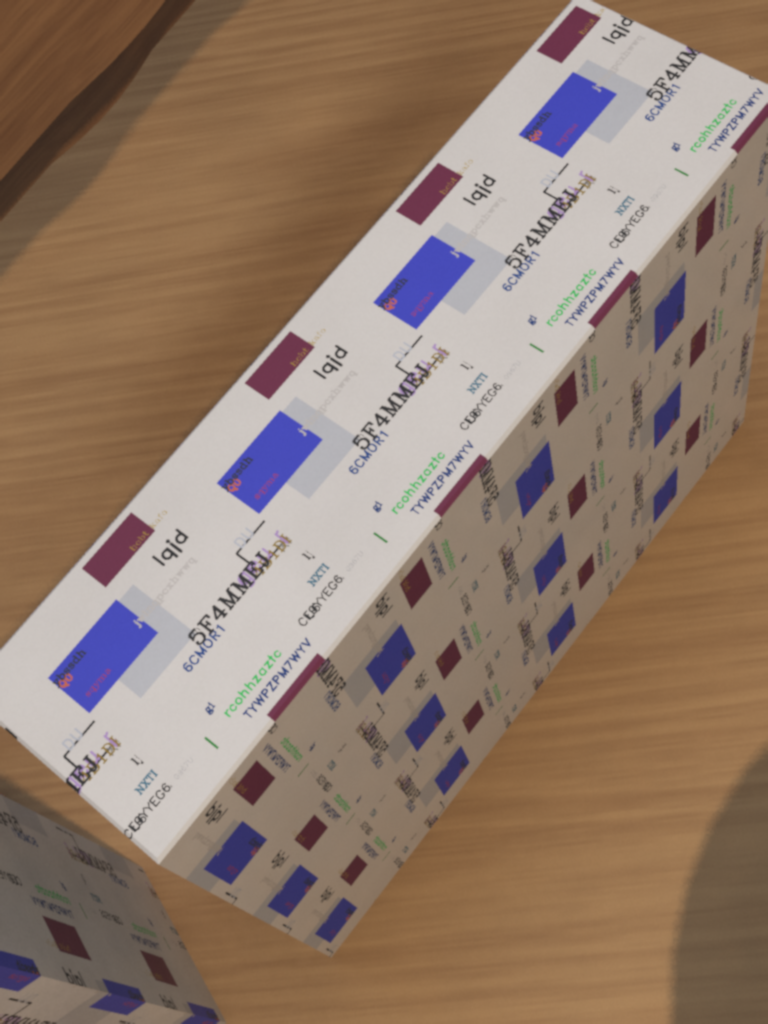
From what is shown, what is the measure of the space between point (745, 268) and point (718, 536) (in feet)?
0.358

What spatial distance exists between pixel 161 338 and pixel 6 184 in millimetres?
109

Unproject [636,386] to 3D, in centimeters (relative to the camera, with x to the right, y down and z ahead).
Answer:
(6.2, -3.1, 34.4)

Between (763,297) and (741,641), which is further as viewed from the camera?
(763,297)

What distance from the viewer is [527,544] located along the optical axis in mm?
344

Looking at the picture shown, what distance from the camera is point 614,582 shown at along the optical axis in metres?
0.439

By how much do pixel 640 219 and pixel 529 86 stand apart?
0.150 ft

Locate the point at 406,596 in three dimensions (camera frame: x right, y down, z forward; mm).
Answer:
(5, 18, 296)

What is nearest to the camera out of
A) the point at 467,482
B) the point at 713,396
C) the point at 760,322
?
the point at 467,482

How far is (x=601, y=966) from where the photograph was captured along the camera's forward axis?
401mm

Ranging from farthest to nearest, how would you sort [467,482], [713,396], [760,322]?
[760,322] → [713,396] → [467,482]

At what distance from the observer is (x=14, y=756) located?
457 mm

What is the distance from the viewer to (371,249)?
31.5 cm

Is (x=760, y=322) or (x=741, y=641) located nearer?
(x=741, y=641)

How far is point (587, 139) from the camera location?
0.317 meters

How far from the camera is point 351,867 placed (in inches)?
14.86

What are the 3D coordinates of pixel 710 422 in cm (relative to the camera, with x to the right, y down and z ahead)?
(9.9, -2.7, 42.4)

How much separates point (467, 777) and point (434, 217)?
0.184 meters

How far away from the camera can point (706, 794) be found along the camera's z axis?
16.32 inches

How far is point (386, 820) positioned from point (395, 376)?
0.137 metres

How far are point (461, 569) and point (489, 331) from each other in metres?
0.054

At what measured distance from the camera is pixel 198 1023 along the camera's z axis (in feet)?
1.288

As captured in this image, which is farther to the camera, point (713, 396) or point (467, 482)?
point (713, 396)
